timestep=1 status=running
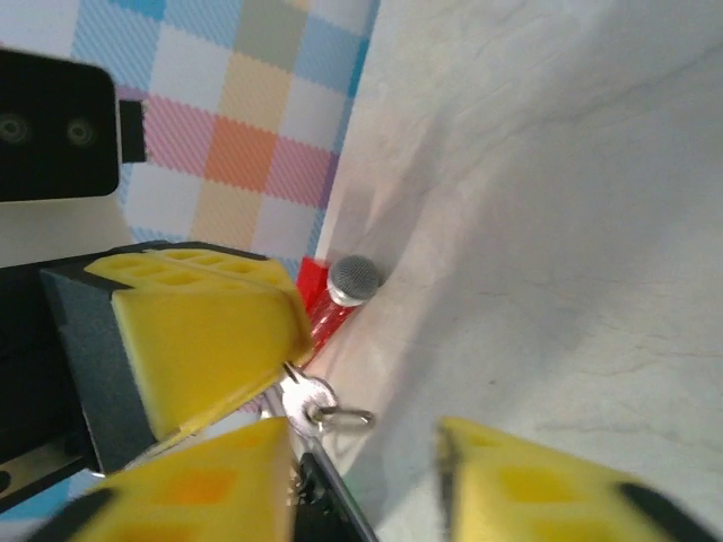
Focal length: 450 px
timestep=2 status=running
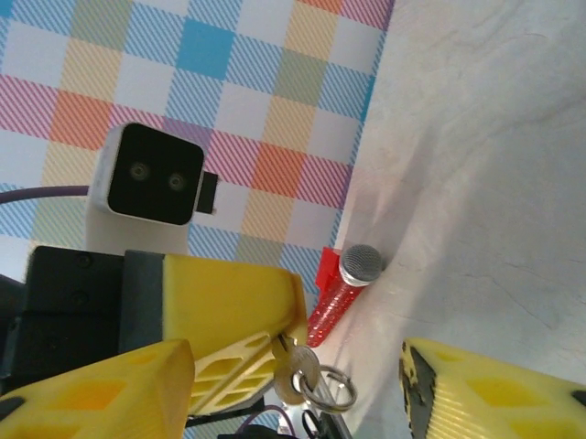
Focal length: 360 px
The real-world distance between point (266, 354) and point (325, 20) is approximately 69.2 centimetres.
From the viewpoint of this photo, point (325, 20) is 65.8 centimetres away.
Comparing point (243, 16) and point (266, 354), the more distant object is point (243, 16).
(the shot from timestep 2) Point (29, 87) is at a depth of 58.6 centimetres.
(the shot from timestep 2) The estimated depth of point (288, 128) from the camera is 66.6 centimetres.
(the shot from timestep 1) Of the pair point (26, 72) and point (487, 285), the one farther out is point (487, 285).
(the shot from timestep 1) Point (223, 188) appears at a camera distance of 62.5 centimetres.
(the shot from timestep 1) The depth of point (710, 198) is 19.8 centimetres.
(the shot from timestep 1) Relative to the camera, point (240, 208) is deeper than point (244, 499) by 57.9 centimetres.
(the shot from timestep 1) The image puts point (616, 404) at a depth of 21.9 centimetres.
